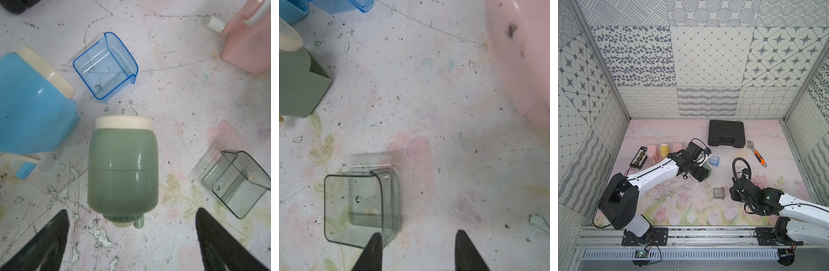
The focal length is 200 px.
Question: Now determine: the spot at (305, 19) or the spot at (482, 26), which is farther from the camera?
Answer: The spot at (305, 19).

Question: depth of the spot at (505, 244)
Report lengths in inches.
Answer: Around 5.6 inches.

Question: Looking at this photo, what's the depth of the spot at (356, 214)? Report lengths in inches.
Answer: Around 7.4 inches.

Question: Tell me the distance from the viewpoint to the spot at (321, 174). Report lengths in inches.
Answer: Around 8.1 inches.

